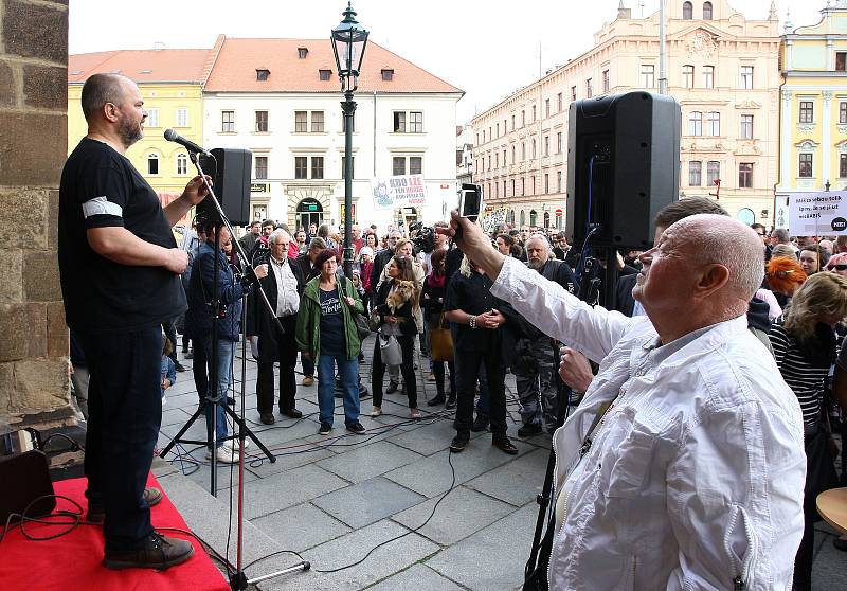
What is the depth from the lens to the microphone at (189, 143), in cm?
300.4
